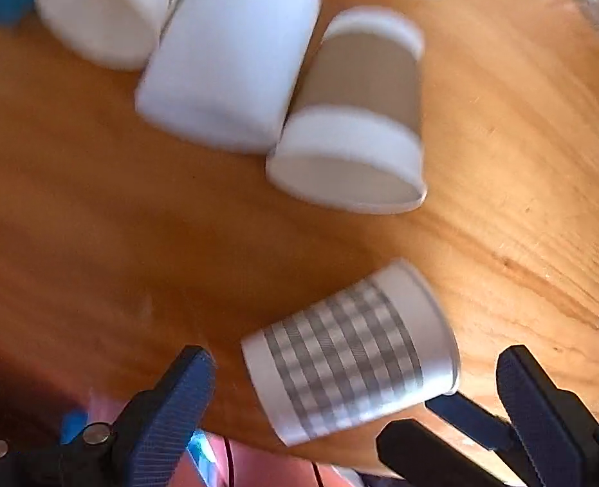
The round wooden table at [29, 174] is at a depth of 16.8 cm.
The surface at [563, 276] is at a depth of 27.1 cm.
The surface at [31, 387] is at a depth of 16.9 cm.
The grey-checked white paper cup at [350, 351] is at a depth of 15.6 cm.
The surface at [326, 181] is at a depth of 18.8 cm.
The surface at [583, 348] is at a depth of 28.6 cm.
